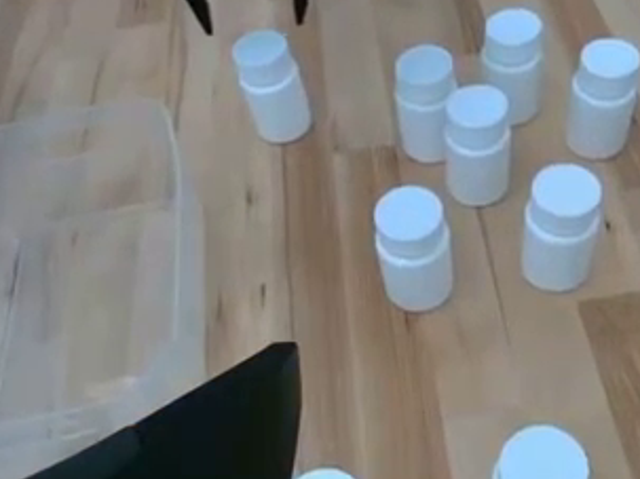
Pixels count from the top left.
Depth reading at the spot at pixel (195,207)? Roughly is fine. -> Approx. 0.45 m.
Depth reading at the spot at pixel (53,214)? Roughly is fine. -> Approx. 0.50 m.
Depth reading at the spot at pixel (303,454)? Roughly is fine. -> Approx. 0.36 m.
